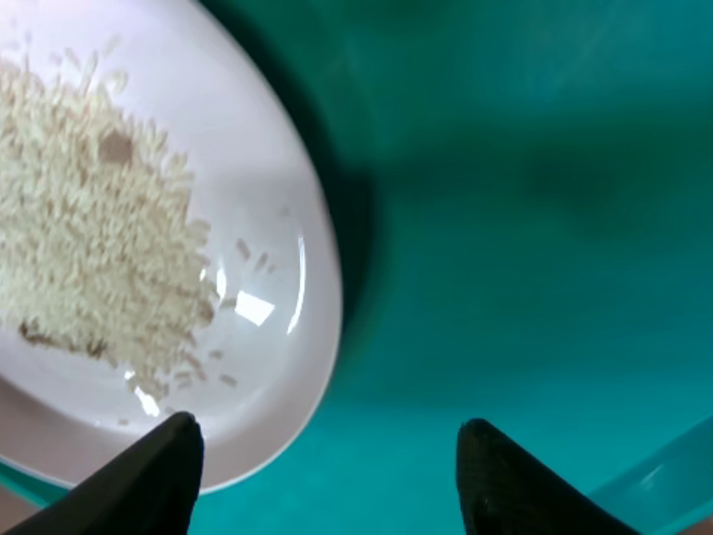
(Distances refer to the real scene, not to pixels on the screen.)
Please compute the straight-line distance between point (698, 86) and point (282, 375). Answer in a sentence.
It's about 0.14 m.
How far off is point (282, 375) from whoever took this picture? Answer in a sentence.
It's 0.16 m away.
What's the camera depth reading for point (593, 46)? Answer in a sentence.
It's roughly 0.12 m from the lens.
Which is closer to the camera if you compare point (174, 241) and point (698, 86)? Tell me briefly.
Should be point (698, 86).
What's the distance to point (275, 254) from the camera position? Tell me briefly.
Approximately 0.14 m.
